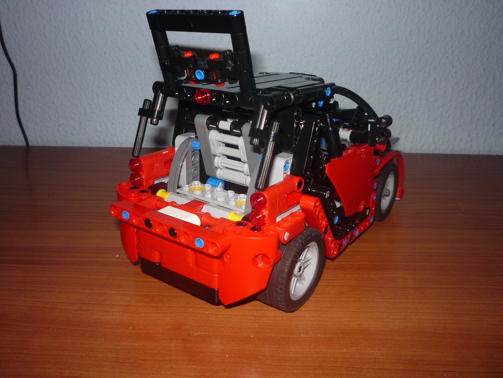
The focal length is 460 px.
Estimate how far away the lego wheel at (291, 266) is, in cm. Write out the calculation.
Edge pixels: (316, 229), (276, 308)
True size: about 4.5 cm
Size in the image = sqrt((316 - 276)^2 + (308 - 229)^2) = 89 px
Depth = focal length * true size / size in the image = 460 * 4.5 / 89 = 23.3 cm
